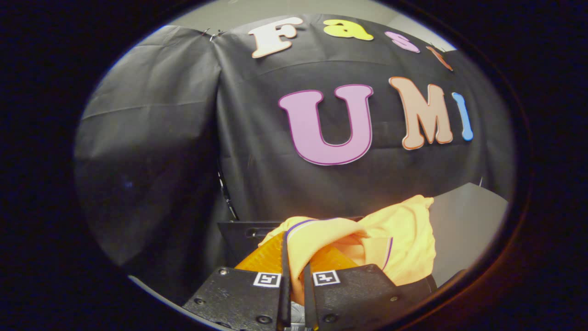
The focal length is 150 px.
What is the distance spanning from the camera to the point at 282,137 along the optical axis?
19.79 inches

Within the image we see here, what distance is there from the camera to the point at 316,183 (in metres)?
0.52

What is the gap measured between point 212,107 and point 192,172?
0.25 metres

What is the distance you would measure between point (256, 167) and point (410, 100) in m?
0.62

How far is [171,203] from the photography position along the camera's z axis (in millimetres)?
277

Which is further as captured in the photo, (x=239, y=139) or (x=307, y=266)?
(x=239, y=139)

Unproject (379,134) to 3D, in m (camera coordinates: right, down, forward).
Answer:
(0.262, -0.136, 0.424)

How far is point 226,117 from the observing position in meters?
0.43

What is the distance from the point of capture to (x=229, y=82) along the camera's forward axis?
0.41m

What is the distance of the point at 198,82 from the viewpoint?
1.064ft

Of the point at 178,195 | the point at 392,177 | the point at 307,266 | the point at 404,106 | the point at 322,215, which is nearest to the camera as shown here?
the point at 307,266

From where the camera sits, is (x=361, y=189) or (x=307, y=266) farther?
(x=361, y=189)

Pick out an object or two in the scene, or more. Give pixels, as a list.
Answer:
- yellow garment (395, 239)

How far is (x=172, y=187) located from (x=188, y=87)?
0.35 metres

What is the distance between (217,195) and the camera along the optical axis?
463 millimetres

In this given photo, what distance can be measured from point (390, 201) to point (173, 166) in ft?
2.33

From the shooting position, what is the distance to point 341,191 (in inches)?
20.15

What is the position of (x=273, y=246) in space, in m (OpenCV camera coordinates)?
(-0.019, 0.067, 0.104)
